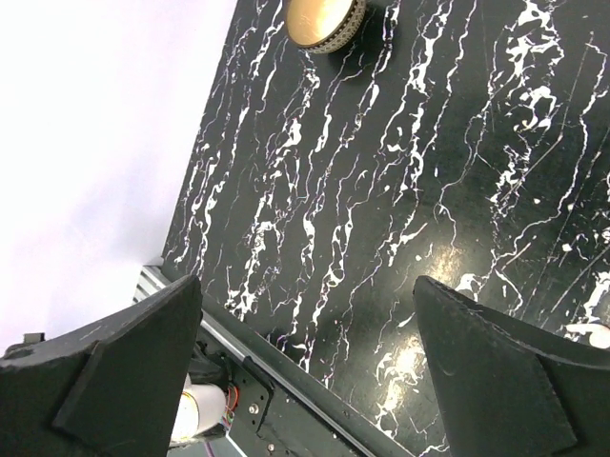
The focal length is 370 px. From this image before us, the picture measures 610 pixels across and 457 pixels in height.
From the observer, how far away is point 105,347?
3.16 inches

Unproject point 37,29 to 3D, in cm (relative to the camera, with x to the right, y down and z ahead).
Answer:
(-37.2, -27.9, 50.8)

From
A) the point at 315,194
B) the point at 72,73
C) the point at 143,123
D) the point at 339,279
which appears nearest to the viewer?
the point at 339,279

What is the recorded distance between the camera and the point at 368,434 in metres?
0.427

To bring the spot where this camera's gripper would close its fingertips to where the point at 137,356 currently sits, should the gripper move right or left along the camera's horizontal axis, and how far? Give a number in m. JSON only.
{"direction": "left", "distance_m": 0.042}

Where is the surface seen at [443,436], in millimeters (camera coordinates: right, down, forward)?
(137, 207, 374)

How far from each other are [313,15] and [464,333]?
19.48 inches

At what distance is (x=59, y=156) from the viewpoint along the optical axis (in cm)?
58.1

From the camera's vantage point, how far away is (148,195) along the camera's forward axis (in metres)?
0.706

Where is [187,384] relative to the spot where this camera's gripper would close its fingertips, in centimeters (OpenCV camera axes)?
(-5.8, 5.5, 3.3)

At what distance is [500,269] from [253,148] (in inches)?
15.56

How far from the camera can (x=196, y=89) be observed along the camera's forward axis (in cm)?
69.5

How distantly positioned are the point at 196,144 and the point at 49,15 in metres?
0.269

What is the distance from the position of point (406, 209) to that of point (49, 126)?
1.761ft

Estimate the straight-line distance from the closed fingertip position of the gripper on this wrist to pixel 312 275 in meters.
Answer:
0.347

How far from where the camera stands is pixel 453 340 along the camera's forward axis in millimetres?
106

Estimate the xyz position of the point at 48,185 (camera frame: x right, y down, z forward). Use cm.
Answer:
(-41.1, -7.5, 58.3)

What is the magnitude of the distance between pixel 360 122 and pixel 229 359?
0.392 m

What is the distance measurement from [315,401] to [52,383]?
0.458m

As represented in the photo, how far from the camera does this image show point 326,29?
1.500 feet

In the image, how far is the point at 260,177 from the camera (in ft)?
1.879

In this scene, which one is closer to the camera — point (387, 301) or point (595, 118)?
point (595, 118)

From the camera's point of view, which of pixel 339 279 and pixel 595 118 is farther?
pixel 339 279

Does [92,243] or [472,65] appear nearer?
[472,65]

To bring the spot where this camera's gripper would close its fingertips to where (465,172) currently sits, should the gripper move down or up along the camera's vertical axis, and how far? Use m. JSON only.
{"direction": "up", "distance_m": 0.081}

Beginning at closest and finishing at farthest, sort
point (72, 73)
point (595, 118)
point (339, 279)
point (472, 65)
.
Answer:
point (595, 118), point (472, 65), point (339, 279), point (72, 73)

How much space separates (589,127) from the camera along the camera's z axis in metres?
0.324
